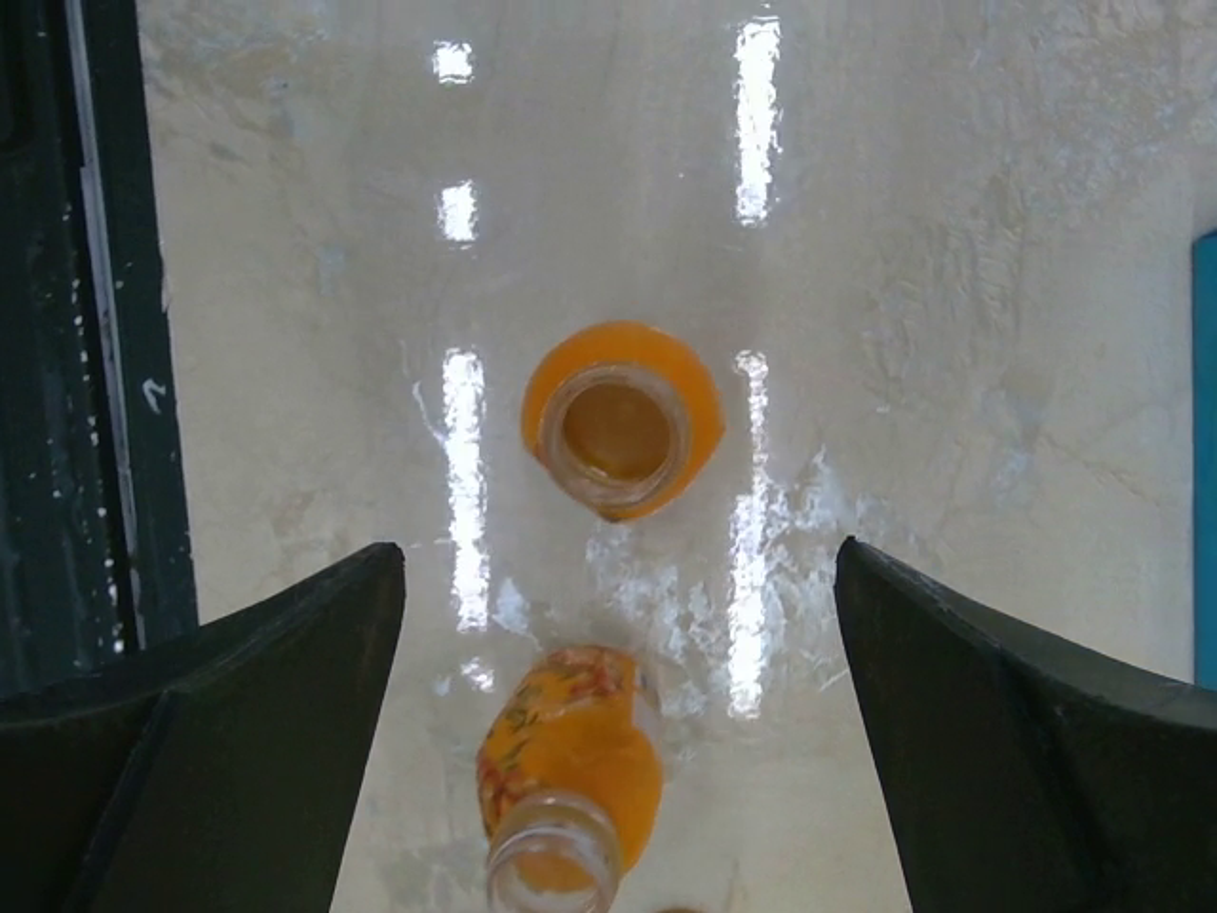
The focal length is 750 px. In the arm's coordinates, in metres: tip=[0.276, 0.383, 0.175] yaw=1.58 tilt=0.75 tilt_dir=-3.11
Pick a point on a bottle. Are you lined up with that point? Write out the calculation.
Bottle: at (567, 759)
Where the gripper would land if lowered straight down: (622, 510)
Offset right in the picture ≈ -0.019 m
Offset up in the picture ≈ -0.087 m
Picture right, in the arm's axes = (cos(yaw), sin(yaw)) = (cos(1.58), sin(1.58)) = (-0.009, 1.000)
Picture up, in the arm's axes = (-sin(yaw), cos(yaw)) = (-1.000, -0.009)
Move = offset right × picture right + offset up × picture up = -0.019 × (-0.009, 1.000) + (-0.087) × (-1.000, -0.009) = (0.087, -0.018) m
Goal = tip + move = (0.276, 0.383) + (0.087, -0.018) = (0.363, 0.365) m
Length of the move = √(0.087² + (-0.018)²) = 0.089 m
Lined up (within 0.02 m)? 0.089 ≥ 0.02, so no
